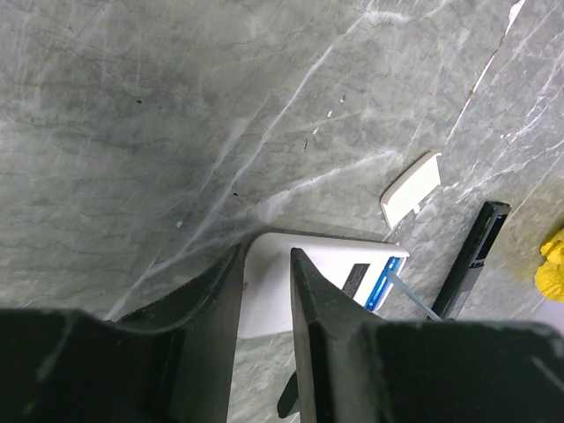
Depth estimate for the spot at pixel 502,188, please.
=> 12 inches
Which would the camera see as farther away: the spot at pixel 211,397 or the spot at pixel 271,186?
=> the spot at pixel 271,186
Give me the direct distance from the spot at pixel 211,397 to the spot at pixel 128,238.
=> 3 inches
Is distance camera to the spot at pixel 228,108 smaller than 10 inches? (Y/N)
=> Y
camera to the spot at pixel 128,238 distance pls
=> 5 inches
